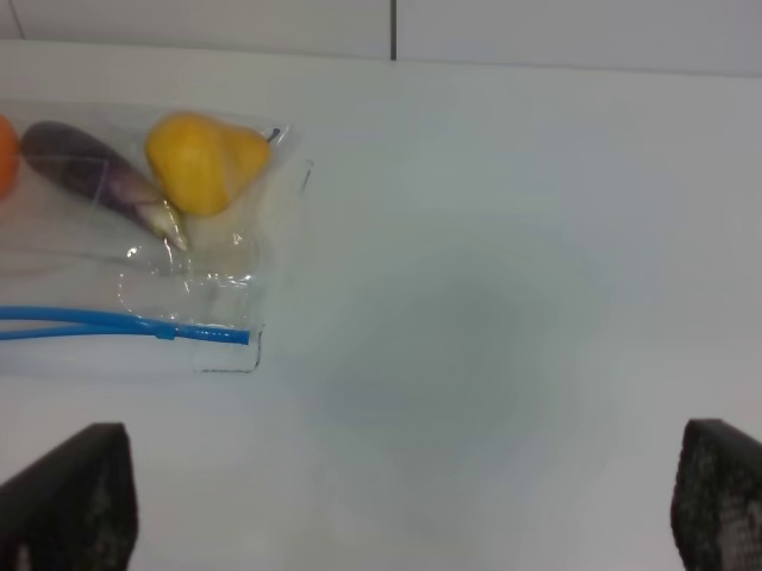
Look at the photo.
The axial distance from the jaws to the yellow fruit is 41.0 cm.
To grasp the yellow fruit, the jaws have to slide left.
